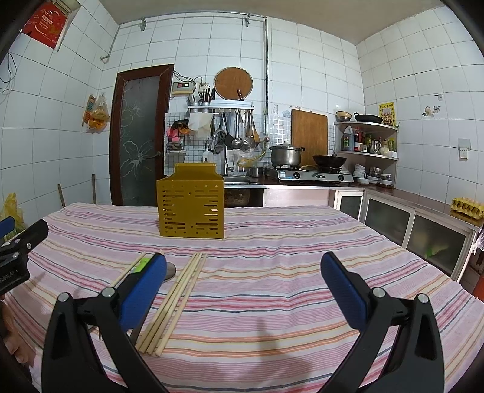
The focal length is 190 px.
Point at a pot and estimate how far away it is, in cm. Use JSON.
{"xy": [283, 154], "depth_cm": 135.9}
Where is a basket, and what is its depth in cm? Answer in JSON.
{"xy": [190, 197], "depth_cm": 38.8}
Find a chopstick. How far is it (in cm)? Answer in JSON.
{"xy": [163, 341], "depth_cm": 13.7}
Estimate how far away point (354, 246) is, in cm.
33.9
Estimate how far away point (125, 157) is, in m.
1.559
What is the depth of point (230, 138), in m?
1.519
